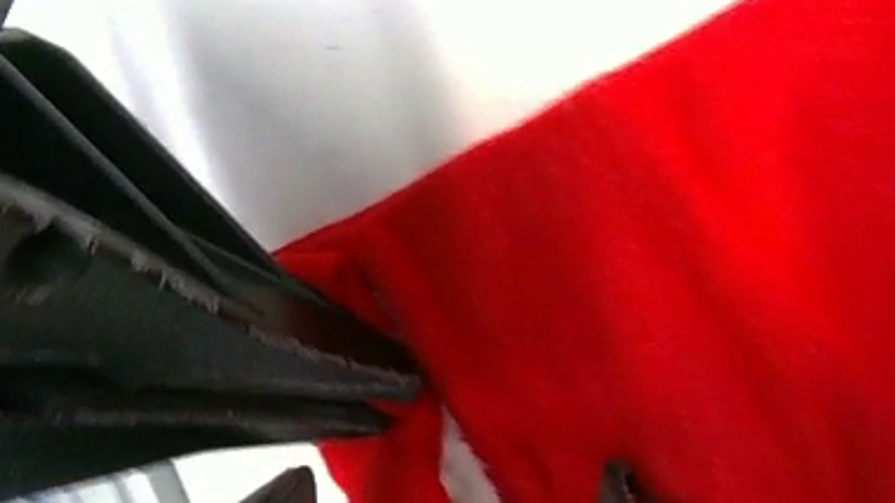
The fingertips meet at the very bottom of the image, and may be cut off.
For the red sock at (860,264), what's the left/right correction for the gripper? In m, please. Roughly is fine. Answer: 0.05 meters right.
